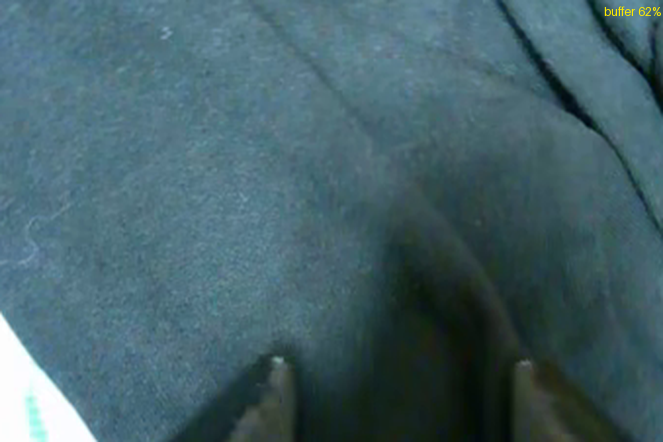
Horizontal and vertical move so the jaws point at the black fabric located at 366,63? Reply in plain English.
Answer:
0.6 cm left and 4.1 cm up in the gripper's own frame.
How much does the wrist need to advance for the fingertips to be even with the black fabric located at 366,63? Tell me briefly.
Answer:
Roughly 3.3 cm.
